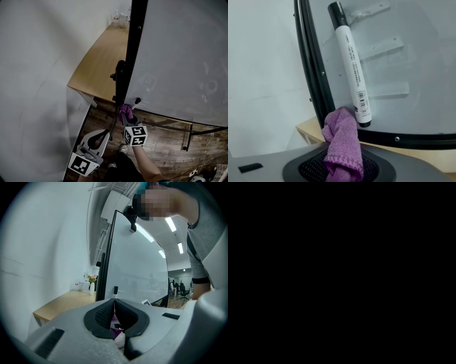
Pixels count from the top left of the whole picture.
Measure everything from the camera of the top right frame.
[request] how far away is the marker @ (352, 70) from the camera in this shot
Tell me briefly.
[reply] The marker @ (352, 70) lies at roughly 8.3cm from the camera.
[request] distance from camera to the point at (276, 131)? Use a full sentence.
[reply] The distance from the camera to the point at (276, 131) is 37.0cm.
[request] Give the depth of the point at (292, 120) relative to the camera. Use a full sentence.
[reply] Relative to the camera, the point at (292, 120) sits at a depth of 45.4cm.
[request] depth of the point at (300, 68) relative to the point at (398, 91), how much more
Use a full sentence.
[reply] The front-to-back separation from the point at (398, 91) back to the point at (300, 68) is 47.6cm.
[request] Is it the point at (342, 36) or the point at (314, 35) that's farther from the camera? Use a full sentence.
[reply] For the point at (342, 36) versus the point at (314, 35), the deeper object is the point at (314, 35).
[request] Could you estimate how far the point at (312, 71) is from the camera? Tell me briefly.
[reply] The point at (312, 71) lies at roughly 13.2cm from the camera.
